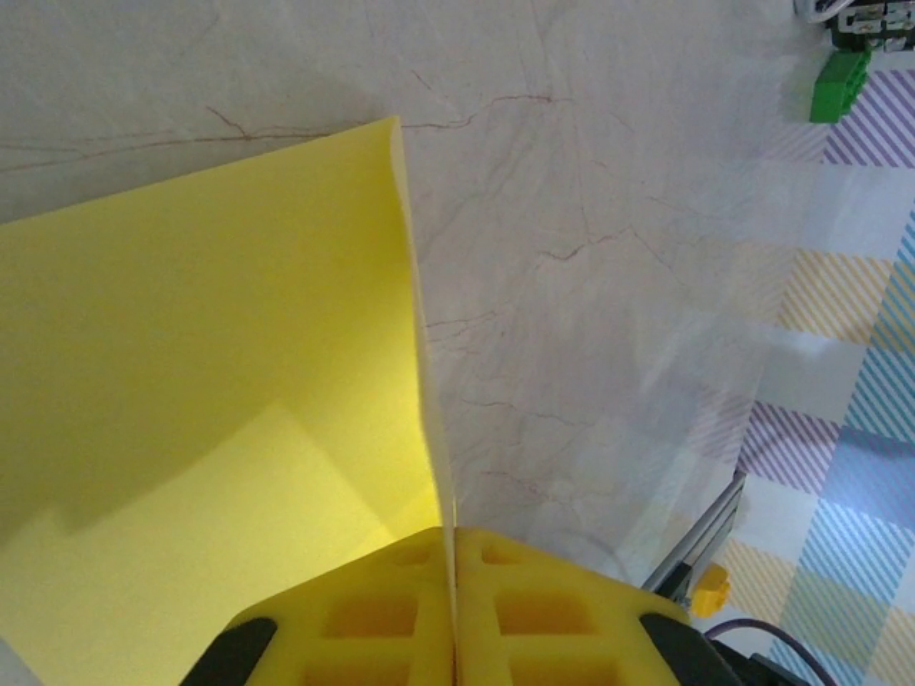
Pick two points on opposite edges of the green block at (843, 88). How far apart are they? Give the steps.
Physical span ~ 3.3 cm
Opposite edges: (820, 75), (857, 96)
Span in pixels = sqrt((857 - 820)**2 + (96 - 75)**2) = 43 px
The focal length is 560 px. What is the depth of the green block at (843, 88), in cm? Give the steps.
Distance = focal length * physical span / span in pixels = 560 * 3.3 / 43 = 43.0 cm
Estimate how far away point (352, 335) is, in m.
0.124
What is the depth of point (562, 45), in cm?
15.7
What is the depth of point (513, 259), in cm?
16.7
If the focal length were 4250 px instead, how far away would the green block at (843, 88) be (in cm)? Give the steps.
Distance = focal length * physical span / span in pixels = 4250 * 3.3 / 43 = 326.2 cm
